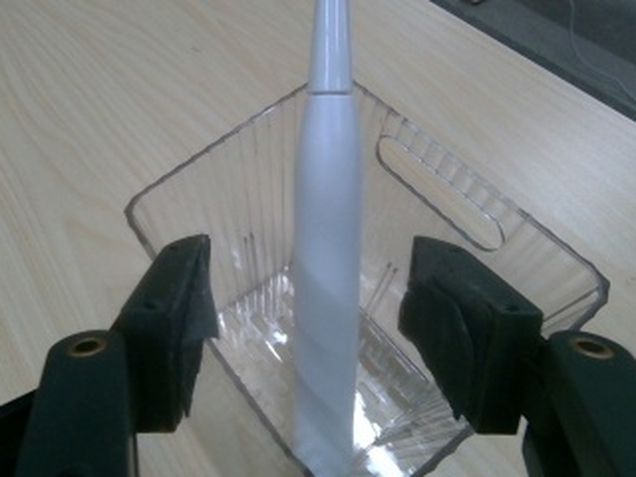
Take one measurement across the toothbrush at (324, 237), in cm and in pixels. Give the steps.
Actual size: about 2.3 cm
Endpoints: (295, 237), (361, 239)
Size in the image = sqrt((361 - 295)^2 + (239 - 237)^2) = 66 px
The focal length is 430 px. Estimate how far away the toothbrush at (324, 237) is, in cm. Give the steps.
Depth = focal length * actual size / size in the image = 430 * 2.3 / 66 = 15.0 cm
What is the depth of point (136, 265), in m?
0.24
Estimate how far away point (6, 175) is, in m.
0.28
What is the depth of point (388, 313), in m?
0.21
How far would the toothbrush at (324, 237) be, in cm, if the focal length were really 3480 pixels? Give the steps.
Depth = focal length * actual size / size in the image = 3480 * 2.3 / 66 = 121.3 cm
